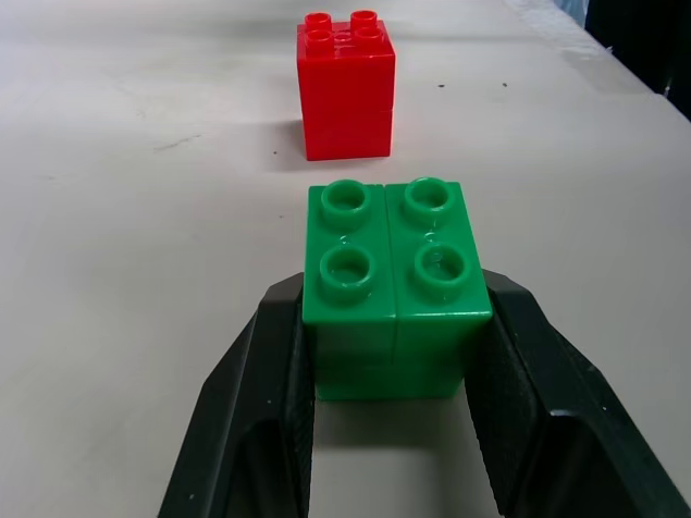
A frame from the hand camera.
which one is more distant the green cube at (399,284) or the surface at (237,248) surface at (237,248)
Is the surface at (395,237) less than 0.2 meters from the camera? Yes.
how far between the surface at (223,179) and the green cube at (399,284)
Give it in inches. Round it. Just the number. 4
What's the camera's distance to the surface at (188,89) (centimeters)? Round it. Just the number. 19
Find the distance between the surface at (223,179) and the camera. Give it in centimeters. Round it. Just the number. 15
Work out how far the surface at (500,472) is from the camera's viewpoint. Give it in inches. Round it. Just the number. 3
